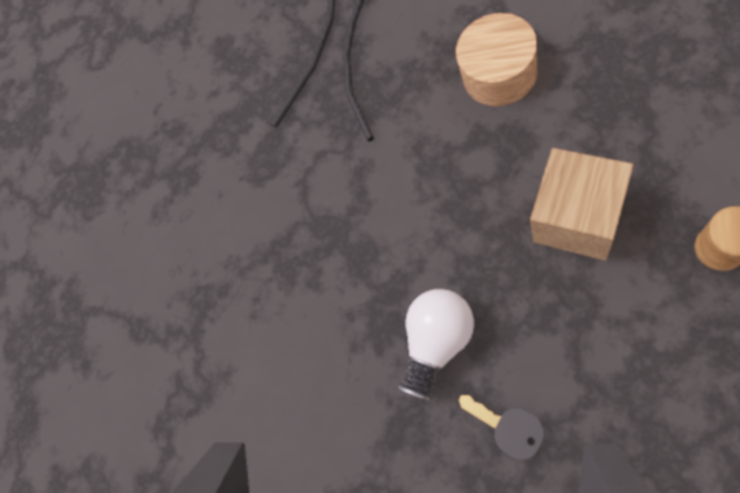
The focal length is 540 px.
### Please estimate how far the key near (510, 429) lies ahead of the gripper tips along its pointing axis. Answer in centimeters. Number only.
11.4

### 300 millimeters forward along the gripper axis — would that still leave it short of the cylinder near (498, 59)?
Nope.

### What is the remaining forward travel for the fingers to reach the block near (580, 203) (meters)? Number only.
0.133

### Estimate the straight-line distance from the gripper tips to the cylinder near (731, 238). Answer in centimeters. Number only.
18.6

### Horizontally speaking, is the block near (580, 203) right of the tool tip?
Yep.

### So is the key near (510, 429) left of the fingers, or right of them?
right

